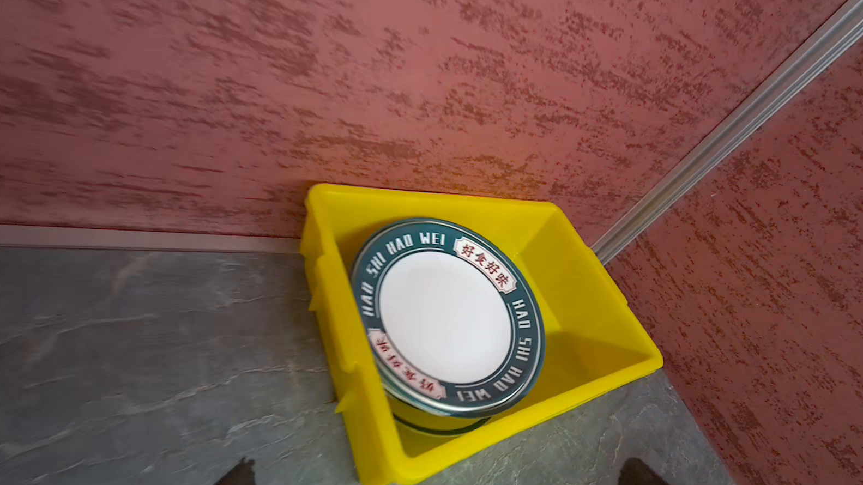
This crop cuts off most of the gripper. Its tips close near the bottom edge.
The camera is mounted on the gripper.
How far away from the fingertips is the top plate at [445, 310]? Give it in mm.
268
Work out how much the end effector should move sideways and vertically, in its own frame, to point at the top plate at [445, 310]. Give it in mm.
right 8, down 108
